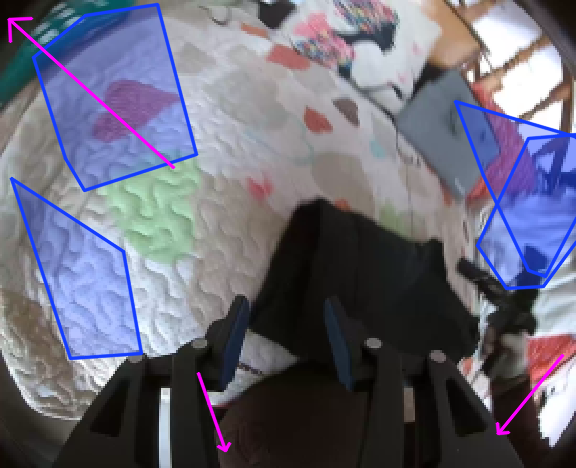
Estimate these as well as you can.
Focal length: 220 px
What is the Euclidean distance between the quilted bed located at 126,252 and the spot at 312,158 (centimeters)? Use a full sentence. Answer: The Euclidean distance from the quilted bed located at 126,252 to the spot at 312,158 measures 23.3 cm.
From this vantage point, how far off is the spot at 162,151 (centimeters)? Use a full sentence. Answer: The range from the camera to the spot at 162,151 is 16.0 cm.
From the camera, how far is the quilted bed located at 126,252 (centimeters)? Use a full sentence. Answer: From the lens, the quilted bed located at 126,252 is about 12.8 cm away.
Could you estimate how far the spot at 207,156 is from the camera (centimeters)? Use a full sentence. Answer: The camera sees the spot at 207,156 at a depth of 18.6 cm.
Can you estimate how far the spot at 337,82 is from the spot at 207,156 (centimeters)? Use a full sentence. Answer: The 3D distance between the spot at 207,156 and the spot at 337,82 comes to 37.4 cm.
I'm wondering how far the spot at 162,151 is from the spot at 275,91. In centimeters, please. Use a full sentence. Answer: The direct distance between the spot at 275,91 and the spot at 162,151 works out to 20.5 cm.
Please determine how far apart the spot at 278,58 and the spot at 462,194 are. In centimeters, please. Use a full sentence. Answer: The distance separating the spot at 278,58 and the spot at 462,194 is roughly 67.0 cm.
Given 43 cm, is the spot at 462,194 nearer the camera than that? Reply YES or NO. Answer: NO.
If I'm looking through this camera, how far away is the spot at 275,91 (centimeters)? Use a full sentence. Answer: The range from the camera to the spot at 275,91 is 27.4 cm.
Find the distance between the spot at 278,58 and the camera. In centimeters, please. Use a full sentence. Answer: From the viewpoint of this photo, the spot at 278,58 is 30.4 cm away.
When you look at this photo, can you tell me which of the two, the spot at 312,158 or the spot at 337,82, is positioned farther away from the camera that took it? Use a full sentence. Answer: Ranking the spot at 312,158 and the spot at 337,82 by depth, the farther comes out as the spot at 337,82.
